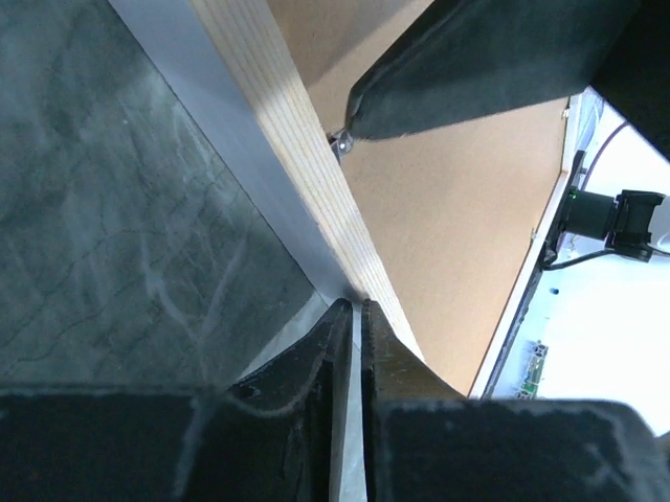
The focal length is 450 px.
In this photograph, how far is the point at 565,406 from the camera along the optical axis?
0.032 meters

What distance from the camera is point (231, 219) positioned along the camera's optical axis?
11.6 centimetres

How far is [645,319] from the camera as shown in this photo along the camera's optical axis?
4.096ft

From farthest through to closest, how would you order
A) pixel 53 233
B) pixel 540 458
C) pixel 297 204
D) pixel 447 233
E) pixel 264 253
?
pixel 447 233
pixel 264 253
pixel 297 204
pixel 53 233
pixel 540 458

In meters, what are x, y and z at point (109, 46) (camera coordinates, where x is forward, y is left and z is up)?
(0.081, 0.039, 0.035)

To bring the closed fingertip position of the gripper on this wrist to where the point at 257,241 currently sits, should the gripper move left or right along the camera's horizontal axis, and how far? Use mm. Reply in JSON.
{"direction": "left", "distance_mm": 28}

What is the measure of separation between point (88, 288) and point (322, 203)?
52 mm

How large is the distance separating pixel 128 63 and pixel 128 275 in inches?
1.62

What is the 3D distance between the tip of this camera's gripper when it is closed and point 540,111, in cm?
28.1

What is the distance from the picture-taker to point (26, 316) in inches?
3.25

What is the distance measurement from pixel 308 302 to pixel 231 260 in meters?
0.042

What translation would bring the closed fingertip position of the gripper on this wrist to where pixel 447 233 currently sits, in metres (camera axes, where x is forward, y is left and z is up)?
(0.090, -0.054, 0.028)

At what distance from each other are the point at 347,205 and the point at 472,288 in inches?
8.40

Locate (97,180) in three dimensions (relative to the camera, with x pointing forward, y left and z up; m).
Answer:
(0.086, 0.043, 0.013)

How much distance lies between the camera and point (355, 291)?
0.140 metres

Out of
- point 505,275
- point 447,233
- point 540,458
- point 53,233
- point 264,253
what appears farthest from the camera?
point 505,275

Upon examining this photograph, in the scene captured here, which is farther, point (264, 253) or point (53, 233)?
point (264, 253)

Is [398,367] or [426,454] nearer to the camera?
[426,454]

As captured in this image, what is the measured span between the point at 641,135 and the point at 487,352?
316 mm

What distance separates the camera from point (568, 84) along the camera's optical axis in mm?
117

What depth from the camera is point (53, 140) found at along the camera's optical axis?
3.08 inches

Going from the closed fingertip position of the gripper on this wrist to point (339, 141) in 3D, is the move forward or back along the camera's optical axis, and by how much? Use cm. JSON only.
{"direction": "back", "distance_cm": 1.9}

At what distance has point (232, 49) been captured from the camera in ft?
0.256

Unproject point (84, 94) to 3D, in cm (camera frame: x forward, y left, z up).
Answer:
(8.0, 4.2, 2.6)

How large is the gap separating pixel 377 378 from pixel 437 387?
0.037 ft

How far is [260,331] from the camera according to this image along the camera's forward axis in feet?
0.453

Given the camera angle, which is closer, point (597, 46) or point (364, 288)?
point (597, 46)
